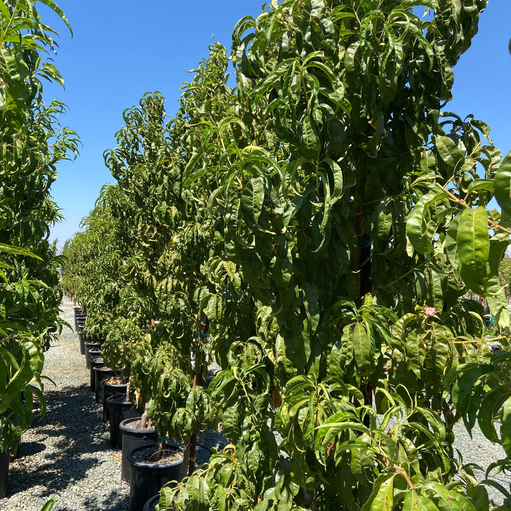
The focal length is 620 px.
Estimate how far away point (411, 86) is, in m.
2.351
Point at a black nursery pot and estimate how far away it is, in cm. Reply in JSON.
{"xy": [133, 442], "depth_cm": 466.9}
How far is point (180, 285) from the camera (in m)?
3.892
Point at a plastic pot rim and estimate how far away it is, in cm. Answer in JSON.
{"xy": [154, 464], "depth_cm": 416.0}
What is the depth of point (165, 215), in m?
3.855
